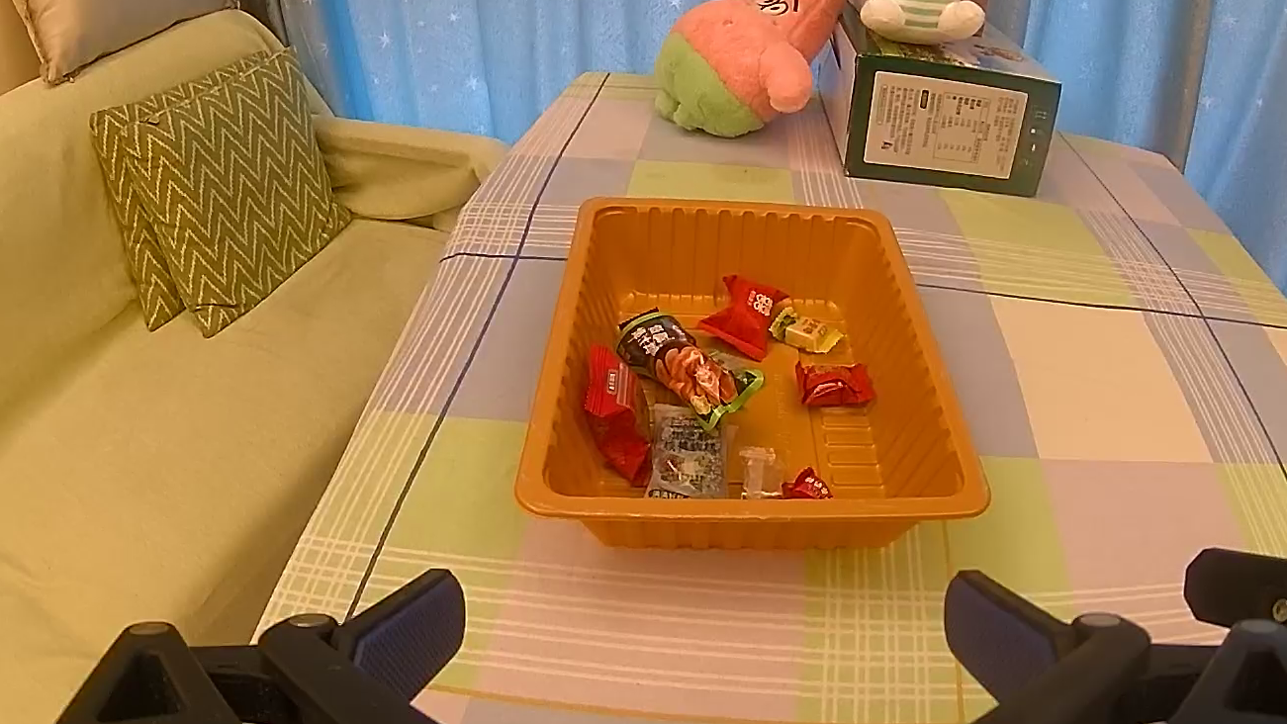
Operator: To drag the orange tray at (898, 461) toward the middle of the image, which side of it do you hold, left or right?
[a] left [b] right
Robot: a
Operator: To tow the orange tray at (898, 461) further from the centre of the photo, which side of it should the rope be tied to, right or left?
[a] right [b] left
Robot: a
